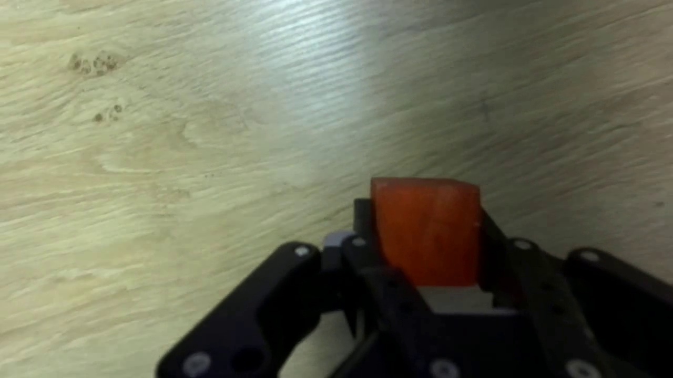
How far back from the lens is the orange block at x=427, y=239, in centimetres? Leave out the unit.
14.4
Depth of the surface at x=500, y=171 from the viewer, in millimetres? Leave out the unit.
197
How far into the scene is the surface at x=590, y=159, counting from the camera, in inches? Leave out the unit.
7.6
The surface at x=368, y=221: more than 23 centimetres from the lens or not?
No.
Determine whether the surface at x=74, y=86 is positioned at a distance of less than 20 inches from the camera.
Yes.
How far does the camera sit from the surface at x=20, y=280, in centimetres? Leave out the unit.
21.4
